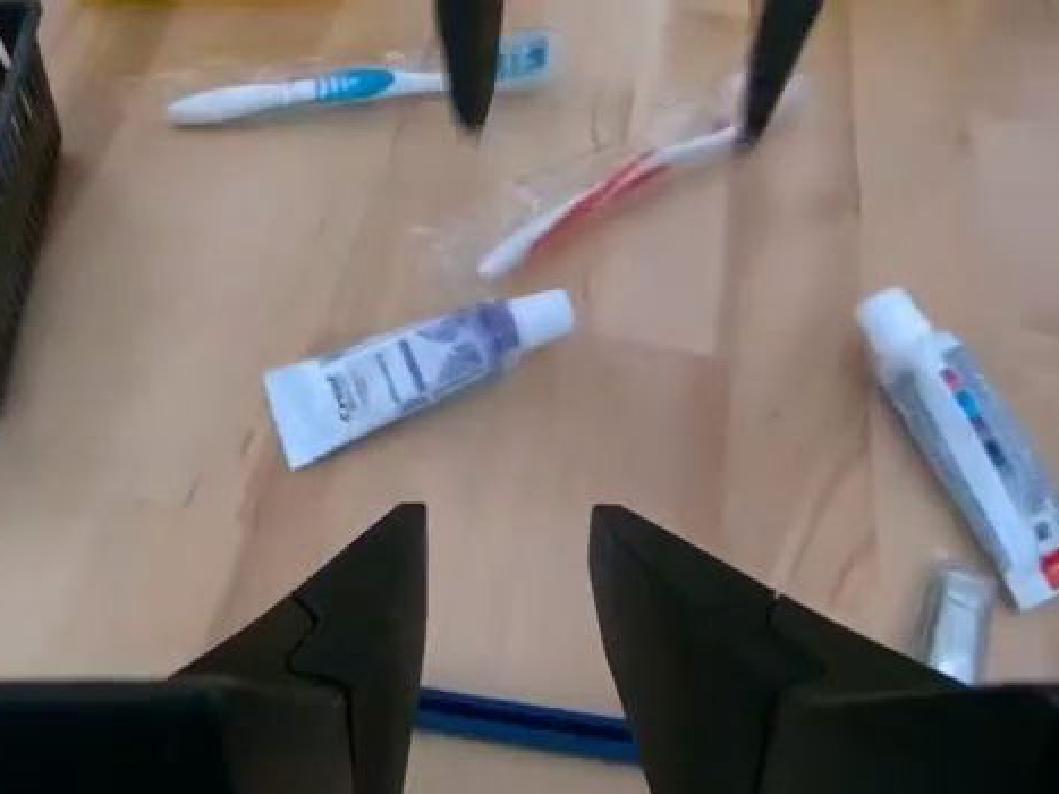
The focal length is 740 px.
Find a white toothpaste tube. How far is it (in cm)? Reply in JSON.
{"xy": [420, 373], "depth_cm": 22.7}
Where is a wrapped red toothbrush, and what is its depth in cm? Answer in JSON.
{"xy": [608, 193], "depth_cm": 27.1}
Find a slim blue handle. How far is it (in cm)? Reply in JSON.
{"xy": [513, 727], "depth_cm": 18.8}
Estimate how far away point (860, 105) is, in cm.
30.6
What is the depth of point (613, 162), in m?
0.290
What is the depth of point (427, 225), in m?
0.274
